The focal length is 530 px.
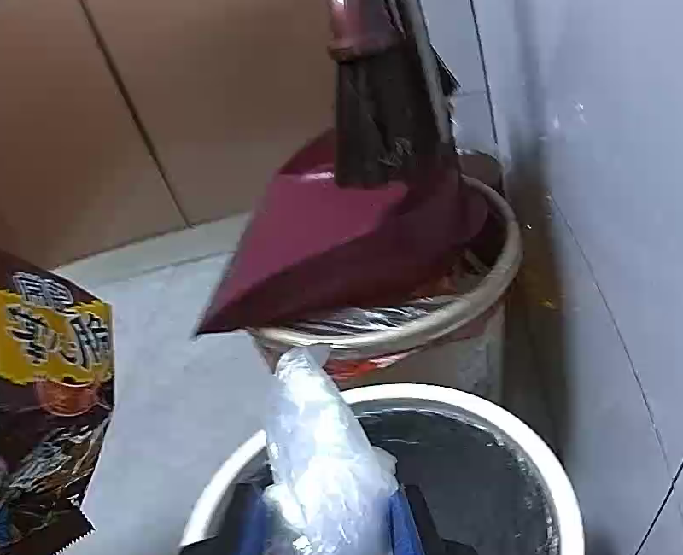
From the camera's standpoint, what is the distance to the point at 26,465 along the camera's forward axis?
12.9 centimetres

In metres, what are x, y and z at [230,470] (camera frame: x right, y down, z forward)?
(-0.077, 0.132, 0.339)

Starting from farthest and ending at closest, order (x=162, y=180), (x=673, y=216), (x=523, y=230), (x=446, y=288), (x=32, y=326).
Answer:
1. (x=162, y=180)
2. (x=523, y=230)
3. (x=446, y=288)
4. (x=673, y=216)
5. (x=32, y=326)

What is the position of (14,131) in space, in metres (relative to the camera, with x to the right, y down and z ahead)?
(-0.669, -0.334, 0.920)

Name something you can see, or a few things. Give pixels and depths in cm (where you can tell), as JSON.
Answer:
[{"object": "bin", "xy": [557, 508], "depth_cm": 25.8}, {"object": "crumpled clear bag", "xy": [326, 482]}, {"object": "maroon dustpan", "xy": [352, 233]}, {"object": "wrapper", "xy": [27, 423], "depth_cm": 12.5}, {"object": "broom", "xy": [377, 113], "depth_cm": 31.7}]

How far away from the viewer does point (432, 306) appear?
39.6 cm

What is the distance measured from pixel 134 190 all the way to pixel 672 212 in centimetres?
100.4

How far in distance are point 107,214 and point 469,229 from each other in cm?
87.4

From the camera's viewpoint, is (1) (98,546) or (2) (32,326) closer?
(2) (32,326)

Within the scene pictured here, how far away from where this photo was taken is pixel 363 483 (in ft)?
0.38

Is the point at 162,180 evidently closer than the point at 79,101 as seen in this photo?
No

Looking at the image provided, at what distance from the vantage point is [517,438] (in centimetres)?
30.2

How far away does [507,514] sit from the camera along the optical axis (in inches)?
12.79

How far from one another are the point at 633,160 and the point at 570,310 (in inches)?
8.92

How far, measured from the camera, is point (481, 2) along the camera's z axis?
52.8 cm

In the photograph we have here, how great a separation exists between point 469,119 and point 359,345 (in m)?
0.47

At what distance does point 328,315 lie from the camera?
41.4cm

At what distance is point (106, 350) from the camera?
16.2cm
